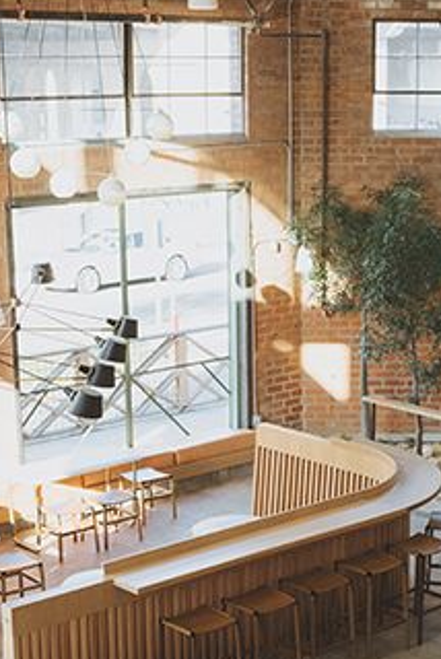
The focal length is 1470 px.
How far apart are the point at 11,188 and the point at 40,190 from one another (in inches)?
14.2

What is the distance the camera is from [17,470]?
14.1m

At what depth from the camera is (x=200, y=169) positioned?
15.3 meters

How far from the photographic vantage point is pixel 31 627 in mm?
8950

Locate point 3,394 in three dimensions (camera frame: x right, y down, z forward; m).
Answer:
(-2.03, 0.61, 13.90)

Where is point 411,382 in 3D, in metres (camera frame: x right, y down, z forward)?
(2.13, 0.58, 16.29)

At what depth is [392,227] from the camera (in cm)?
1485

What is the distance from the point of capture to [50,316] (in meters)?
14.3

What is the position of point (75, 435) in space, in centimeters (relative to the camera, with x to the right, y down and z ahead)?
(-147, 108, 1493)

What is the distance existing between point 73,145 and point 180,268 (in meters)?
1.86

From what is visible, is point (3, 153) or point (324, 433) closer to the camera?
point (3, 153)

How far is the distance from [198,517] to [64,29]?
15.7 ft

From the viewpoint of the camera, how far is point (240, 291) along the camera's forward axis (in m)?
15.6

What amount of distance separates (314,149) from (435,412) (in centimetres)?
351

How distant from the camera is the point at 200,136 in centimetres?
1533

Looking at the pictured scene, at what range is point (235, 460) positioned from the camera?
15.8m

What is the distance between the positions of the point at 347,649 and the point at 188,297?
5.85m

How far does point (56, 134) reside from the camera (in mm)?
14205

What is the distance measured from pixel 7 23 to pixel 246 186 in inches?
125

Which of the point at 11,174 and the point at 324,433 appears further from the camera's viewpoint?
the point at 324,433
